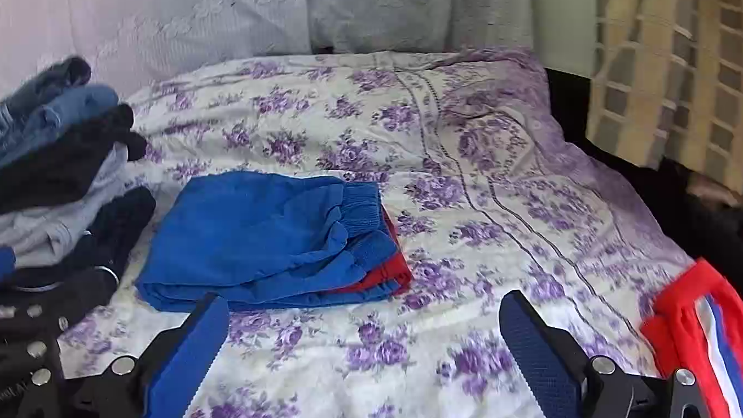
Query: Jaw opening for the thick elastic waistband at (363, 210)?
Result: about 3.1 centimetres
Query: Is the thick elastic waistband at (363, 210) nearer to the camera than the bedsheet at (418, 374), or the other way round?
Result: the bedsheet
